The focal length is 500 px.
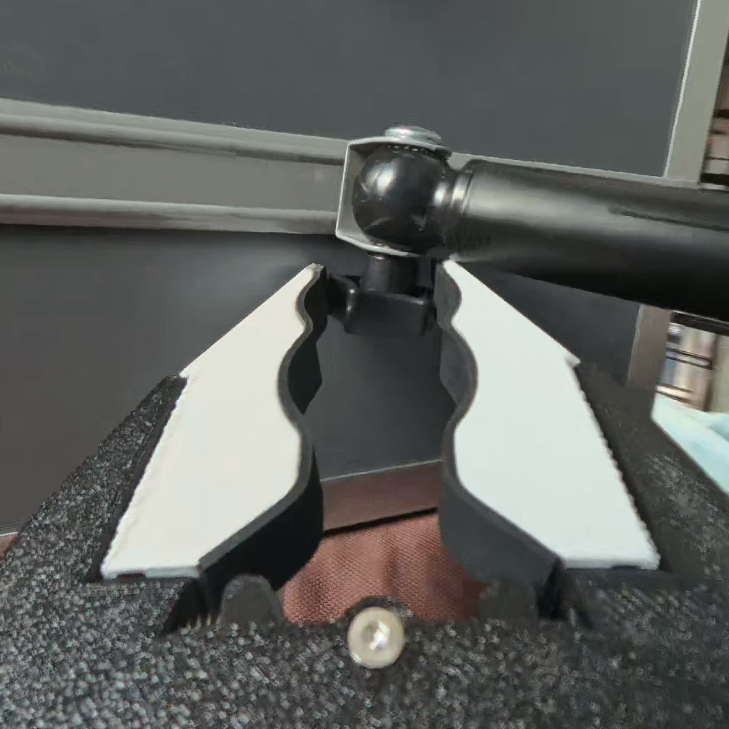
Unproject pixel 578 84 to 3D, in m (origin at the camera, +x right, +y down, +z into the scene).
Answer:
(0.068, -0.089, 0.146)

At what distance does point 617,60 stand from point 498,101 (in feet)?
0.14

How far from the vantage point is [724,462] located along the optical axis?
43.89 inches

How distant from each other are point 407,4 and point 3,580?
155mm

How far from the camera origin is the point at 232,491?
74 mm

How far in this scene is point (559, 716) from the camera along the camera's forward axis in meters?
0.05

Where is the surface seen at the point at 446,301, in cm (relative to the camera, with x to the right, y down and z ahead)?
(2.1, -1.6, 12.0)

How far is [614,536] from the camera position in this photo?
68 mm

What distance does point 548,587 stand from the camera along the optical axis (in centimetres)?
6.6

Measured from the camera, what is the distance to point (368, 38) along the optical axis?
13.2 cm

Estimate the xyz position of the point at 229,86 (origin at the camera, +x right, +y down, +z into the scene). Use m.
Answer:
(-0.036, -0.076, 0.128)

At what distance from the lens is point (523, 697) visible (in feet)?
0.17

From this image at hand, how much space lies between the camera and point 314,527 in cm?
7.8

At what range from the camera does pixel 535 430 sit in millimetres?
82
